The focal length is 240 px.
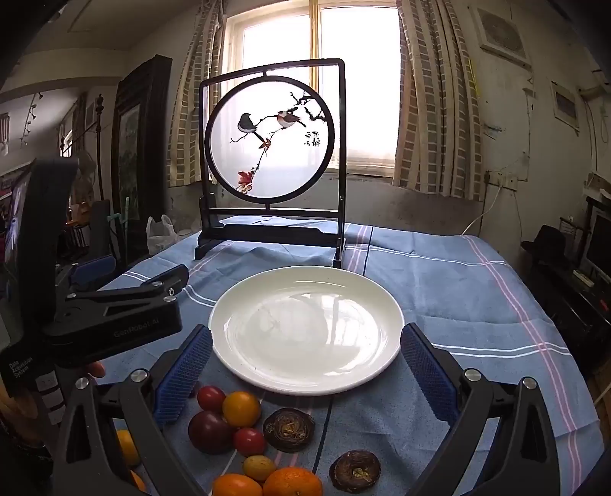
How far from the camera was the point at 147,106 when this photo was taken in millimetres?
1030

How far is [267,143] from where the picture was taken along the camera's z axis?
1.518 ft

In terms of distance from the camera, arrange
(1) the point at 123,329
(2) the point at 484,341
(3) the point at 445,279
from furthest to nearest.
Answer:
(3) the point at 445,279 > (2) the point at 484,341 > (1) the point at 123,329

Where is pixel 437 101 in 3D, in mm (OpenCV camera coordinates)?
(542, -656, 697)

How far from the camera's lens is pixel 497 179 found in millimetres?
839

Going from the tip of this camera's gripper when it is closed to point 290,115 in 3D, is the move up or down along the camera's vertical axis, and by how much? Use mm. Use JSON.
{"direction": "up", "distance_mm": 344}

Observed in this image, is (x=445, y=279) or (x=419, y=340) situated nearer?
(x=419, y=340)

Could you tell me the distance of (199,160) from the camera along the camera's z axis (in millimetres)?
1063

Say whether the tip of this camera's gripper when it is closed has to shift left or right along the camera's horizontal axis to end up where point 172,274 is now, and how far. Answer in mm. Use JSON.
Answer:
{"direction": "left", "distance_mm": 97}

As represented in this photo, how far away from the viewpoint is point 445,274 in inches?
17.39

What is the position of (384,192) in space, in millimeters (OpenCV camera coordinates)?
(383, -334, 1084)

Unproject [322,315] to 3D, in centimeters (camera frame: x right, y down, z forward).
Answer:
(2.3, 8.1, 33.6)

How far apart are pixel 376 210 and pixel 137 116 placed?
1710 mm

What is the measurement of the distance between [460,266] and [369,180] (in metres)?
0.739

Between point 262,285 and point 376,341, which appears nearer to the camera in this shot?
point 376,341

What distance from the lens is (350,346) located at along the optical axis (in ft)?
0.903

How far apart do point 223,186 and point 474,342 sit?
22.84 inches

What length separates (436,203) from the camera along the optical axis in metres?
1.010

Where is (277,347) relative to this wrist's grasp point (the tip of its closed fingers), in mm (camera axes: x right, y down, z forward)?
(-38, 72, 147)

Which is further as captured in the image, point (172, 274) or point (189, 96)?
point (189, 96)

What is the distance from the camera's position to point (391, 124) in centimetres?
97.6

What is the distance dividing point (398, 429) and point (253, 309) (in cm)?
25.7

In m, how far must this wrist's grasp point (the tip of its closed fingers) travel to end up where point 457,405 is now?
0.089

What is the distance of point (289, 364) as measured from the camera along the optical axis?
0.826ft

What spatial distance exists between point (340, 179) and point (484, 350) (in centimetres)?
40.5

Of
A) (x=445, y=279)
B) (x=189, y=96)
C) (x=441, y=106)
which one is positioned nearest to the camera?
(x=445, y=279)

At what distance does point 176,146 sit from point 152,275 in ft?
3.093
